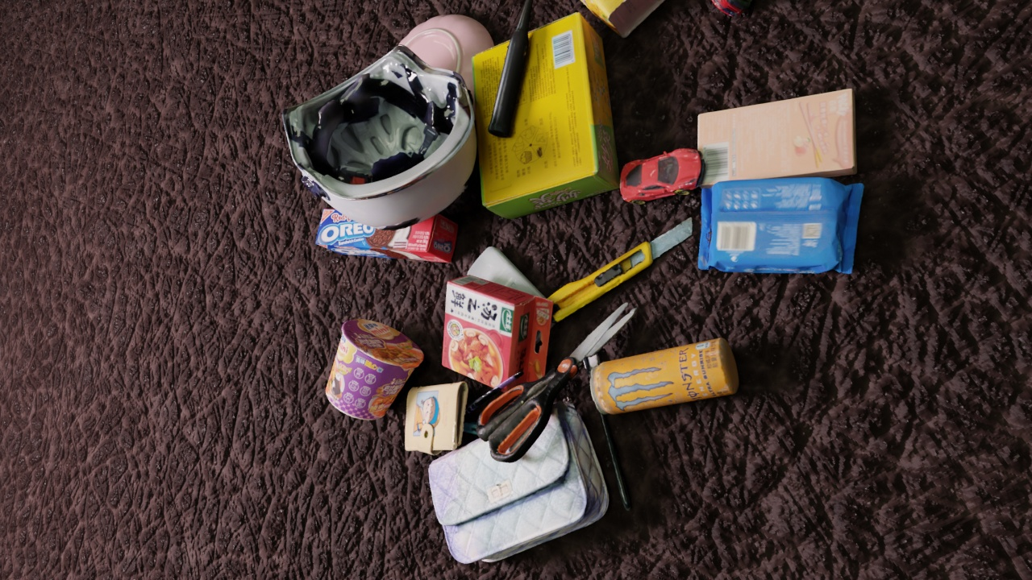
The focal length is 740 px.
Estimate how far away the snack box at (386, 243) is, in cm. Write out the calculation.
Edge pixels: (317, 228), (456, 239)
Real size across the line of sight ≈ 19.1 cm
Apparent size = √((456 - 317)² + (239 - 228)²) = 139 px
Depth = focal length · real size / apparent size = 740 · 19.1 / 139 = 101.7 cm
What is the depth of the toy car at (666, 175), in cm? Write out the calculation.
Edge pixels: (619, 187), (703, 164)
Real size across the line of sight ≈ 9.6 cm
Apparent size = √((703 - 619)² + (187 - 164)²) = 87 px
Depth = focal length · real size / apparent size = 740 · 9.6 / 87 = 81.7 cm
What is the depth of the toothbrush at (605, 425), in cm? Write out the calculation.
Edge pixels: (590, 356), (630, 507)
Real size across the line of sight ≈ 17.4 cm
Apparent size = √((630 - 590)² + (507 - 356)²) = 156 px
Depth = focal length · real size / apparent size = 740 · 17.4 / 156 = 82.5 cm
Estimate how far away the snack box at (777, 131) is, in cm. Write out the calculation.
Edge pixels: (697, 148), (854, 131)
Real size across the line of sight ≈ 16.6 cm
Apparent size = √((854 - 697)² + (148 - 131)²) = 158 px
Depth = focal length · real size / apparent size = 740 · 16.6 / 158 = 77.7 cm
